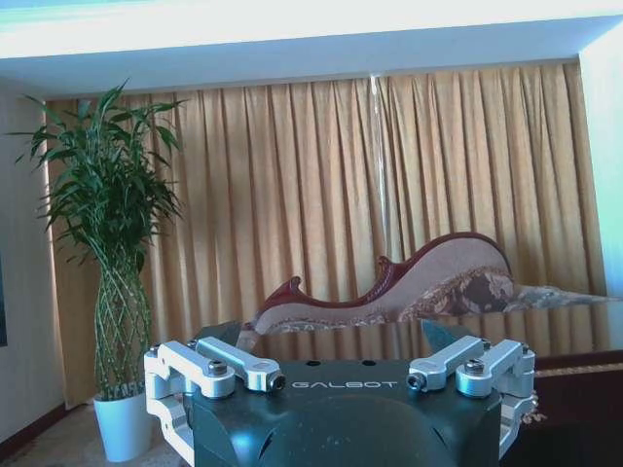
depth reading for the surface at 154,141: 2.94 m.
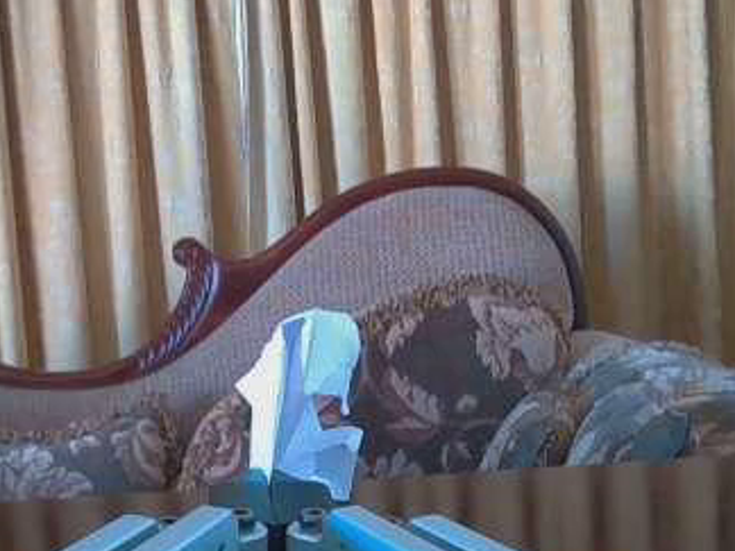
depth reading for the surface at 568,134: 2.52 m.
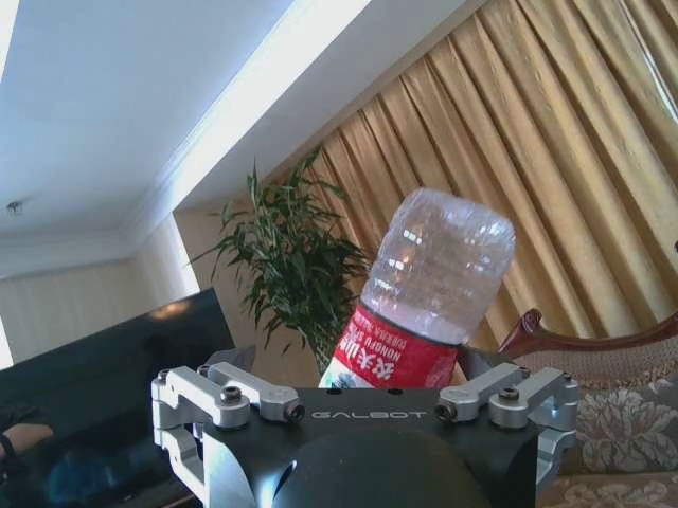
depth reading for the surface at 130,367: 2.22 m.
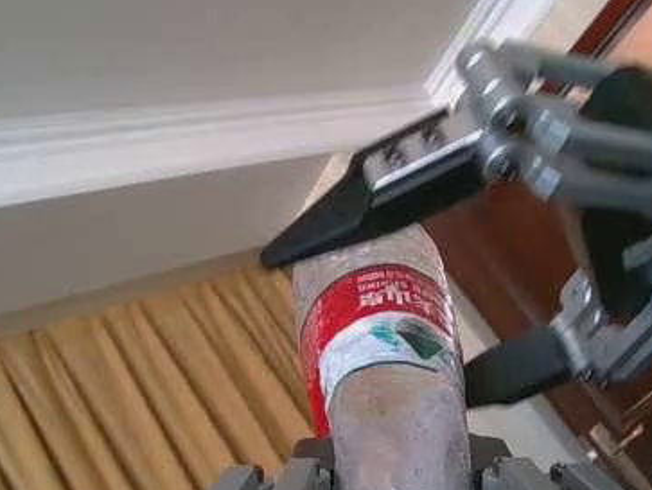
depth reading for the surface at 139,175: 1.89 m.
